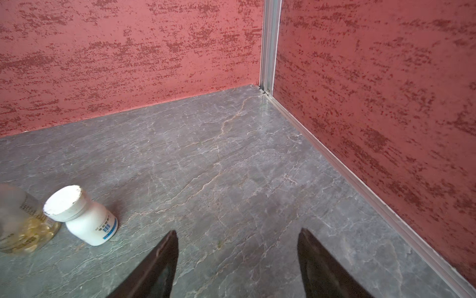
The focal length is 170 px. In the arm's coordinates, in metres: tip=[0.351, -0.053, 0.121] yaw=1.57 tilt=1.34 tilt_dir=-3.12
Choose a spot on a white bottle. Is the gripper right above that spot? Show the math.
White bottle: at (85, 219)
Spot straight below the gripper: (242, 292)
Offset right in the picture ≈ -0.164 m
Offset up in the picture ≈ 0.051 m
Picture right, in the arm's axes = (cos(yaw), sin(yaw)) = (cos(1.57), sin(1.57)) = (0.001, 1.000)
Picture up, in the arm's axes = (-sin(yaw), cos(yaw)) = (-1.000, 0.001)
Move = offset right · picture right + offset up · picture up = -0.164 · (0.001, 1.000) + 0.051 · (-1.000, 0.001) = (-0.051, -0.164) m
Target = tip + move = (0.351, -0.053) + (-0.051, -0.164) = (0.300, -0.217) m
Length of the move = √((-0.051)² + (-0.164)²) = 0.172 m
Lined up (within 0.02 m)? 0.172 ≥ 0.02, so no
